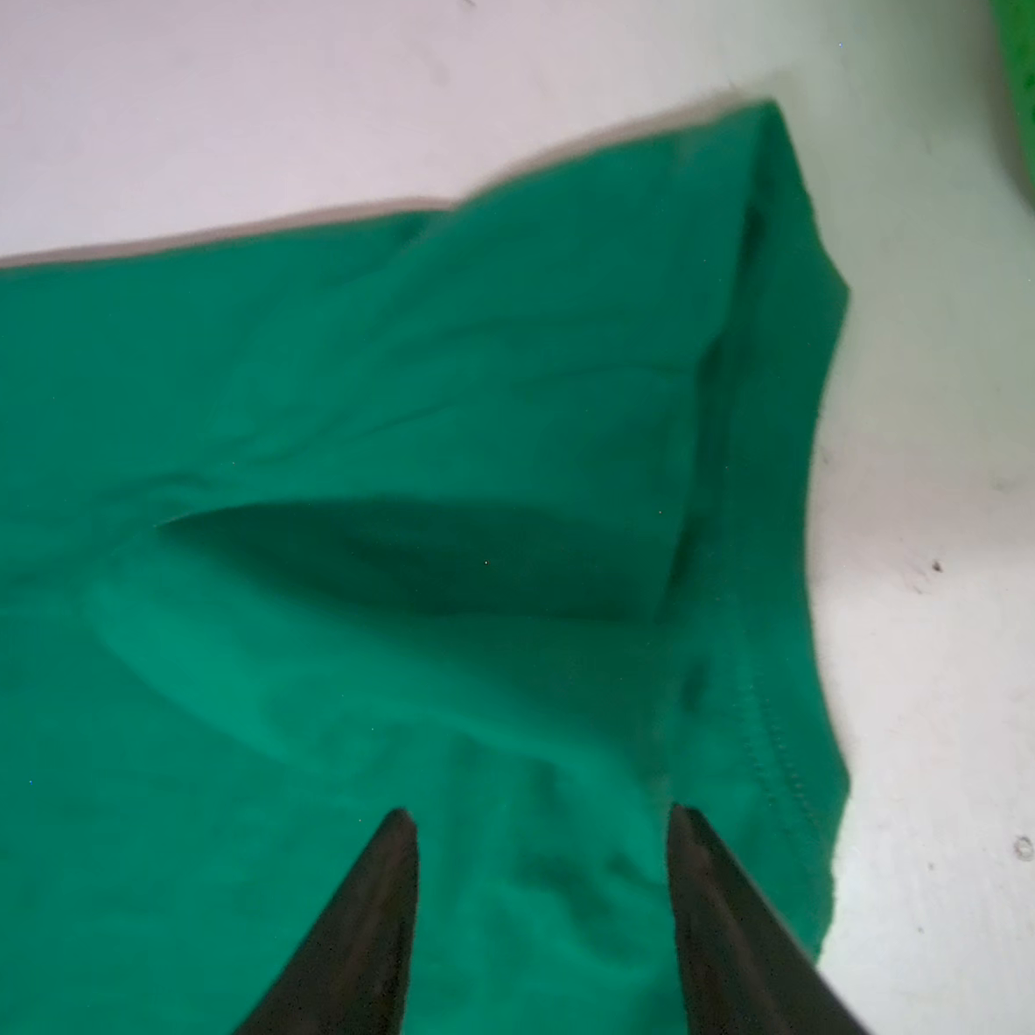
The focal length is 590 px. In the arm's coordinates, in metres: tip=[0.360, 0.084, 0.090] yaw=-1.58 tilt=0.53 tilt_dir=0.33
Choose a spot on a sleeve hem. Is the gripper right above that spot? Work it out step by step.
Sleeve hem: pixel (774, 758)
Where the gripper would land: (583, 698)
Gap right in the image ≈ 0.052 m
Gap up in the image ≈ -0.012 m
Image right, in the arm's axes = (cos(yaw), sin(yaw)) = (cos(-1.58), sin(-1.58)) = (-0.009, -1.000)
Image up, in the arm's axes = (-sin(yaw), cos(yaw)) = (1.000, -0.009)
Move = gap right × image right + gap up × image up = 0.052 × (-0.009, -1.000) + (-0.012) × (1.000, -0.009) = (-0.012, -0.052) m
New position = tip + move = (0.360, 0.084) + (-0.012, -0.052) = (0.348, 0.032) m
Distance to move = √((-0.012)² + (-0.052)²) = 0.053 m
Lined up (within 0.02 m)? 0.053 ≥ 0.02, so no
